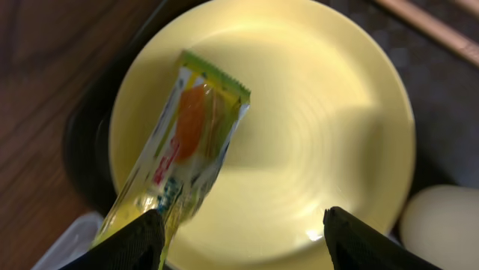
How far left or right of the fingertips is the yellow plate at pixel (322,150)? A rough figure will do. right 6 centimeters
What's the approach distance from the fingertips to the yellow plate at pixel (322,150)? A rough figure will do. 7 centimeters
